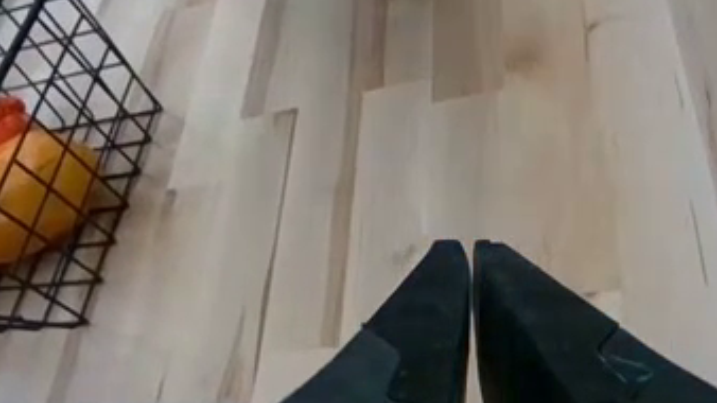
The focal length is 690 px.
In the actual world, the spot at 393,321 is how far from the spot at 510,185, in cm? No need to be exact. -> 27 centimetres
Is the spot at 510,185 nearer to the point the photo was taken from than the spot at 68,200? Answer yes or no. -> Yes
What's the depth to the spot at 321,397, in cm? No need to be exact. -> 6 centimetres
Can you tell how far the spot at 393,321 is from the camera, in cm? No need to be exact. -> 8 centimetres
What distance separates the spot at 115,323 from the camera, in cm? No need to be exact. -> 40 centimetres
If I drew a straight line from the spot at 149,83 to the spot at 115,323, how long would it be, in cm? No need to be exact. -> 19 centimetres
